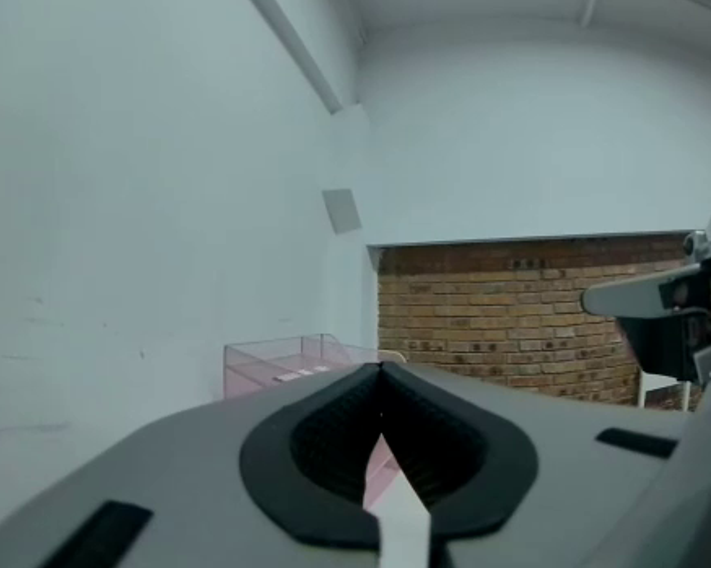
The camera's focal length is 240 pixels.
The distance from the camera to the surface at x=157, y=225 comes out to 423 mm.
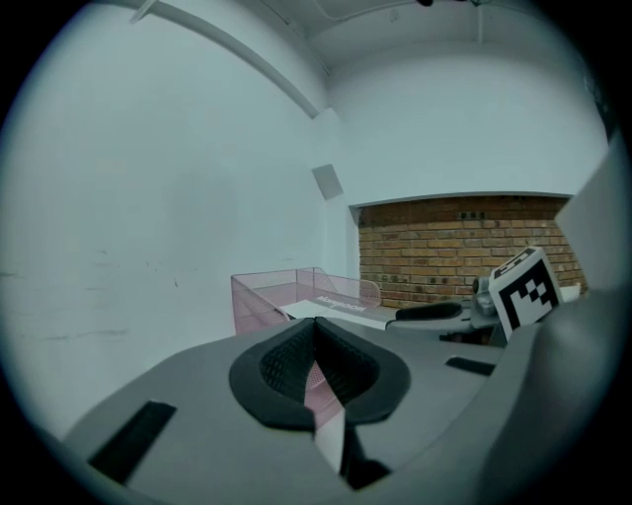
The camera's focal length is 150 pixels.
The distance from the camera to the surface at x=388, y=277 comes out to 937 mm.
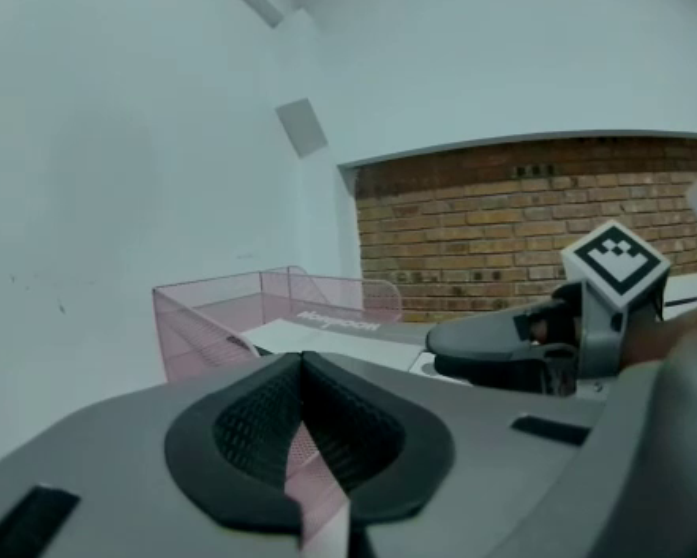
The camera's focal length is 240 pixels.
The distance from the camera to the surface at x=169, y=147 comes out to 376 mm.
